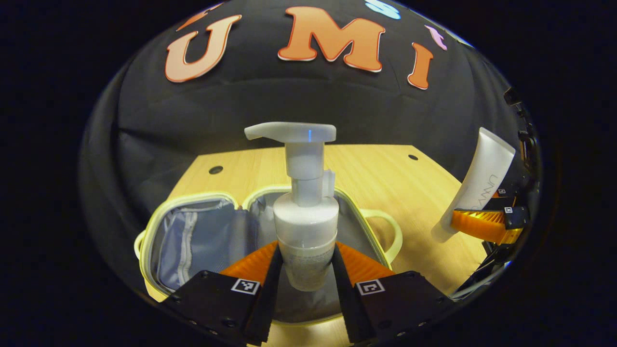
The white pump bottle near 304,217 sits 0.088 m from the camera.
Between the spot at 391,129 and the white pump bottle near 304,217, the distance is 0.773 m.
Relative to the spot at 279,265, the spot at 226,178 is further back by 0.370 m.
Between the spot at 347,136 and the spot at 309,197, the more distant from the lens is the spot at 347,136.
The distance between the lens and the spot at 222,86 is 0.391 m.
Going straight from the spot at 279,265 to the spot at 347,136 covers 0.653 m.
